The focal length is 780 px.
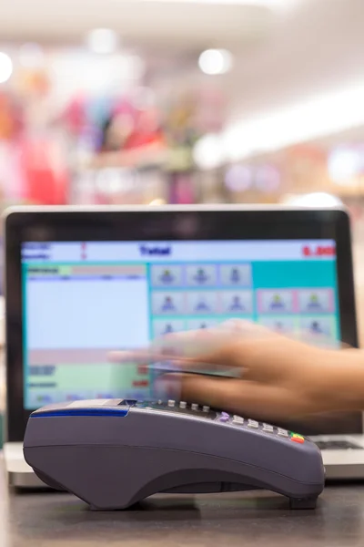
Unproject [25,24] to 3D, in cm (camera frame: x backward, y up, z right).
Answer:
(-238, 76, -48)

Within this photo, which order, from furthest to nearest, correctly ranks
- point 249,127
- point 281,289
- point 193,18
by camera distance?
point 249,127
point 193,18
point 281,289

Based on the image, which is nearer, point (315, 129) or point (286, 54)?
point (286, 54)

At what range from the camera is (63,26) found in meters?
2.41

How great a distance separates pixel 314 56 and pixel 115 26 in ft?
9.78

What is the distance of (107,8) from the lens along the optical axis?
2379 mm

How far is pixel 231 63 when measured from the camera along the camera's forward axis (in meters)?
5.46

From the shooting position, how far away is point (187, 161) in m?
3.40

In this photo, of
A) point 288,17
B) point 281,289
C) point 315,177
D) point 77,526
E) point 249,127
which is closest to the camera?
point 77,526

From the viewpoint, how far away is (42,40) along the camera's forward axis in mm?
2518

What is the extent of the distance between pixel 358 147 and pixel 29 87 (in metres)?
2.87

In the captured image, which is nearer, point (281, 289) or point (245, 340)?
point (245, 340)

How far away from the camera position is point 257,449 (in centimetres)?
53

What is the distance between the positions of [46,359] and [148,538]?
261 mm

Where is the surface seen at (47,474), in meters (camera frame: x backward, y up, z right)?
(-0.54, -0.14, -0.09)

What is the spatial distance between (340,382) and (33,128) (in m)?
4.67

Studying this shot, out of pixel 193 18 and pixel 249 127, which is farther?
pixel 249 127

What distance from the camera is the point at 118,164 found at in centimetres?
376

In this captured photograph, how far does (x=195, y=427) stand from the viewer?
1.74ft

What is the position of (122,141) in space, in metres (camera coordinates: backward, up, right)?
(-3.91, 0.66, -0.30)

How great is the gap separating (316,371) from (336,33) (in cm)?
430

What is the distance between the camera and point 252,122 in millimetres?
7516

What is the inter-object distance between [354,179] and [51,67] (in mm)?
2528
